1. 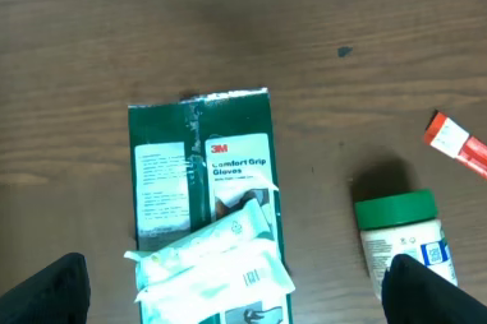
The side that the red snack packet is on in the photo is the right.
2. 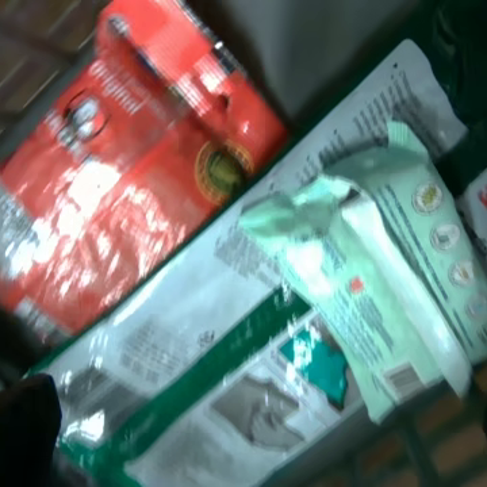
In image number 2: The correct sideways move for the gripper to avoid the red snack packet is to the right.
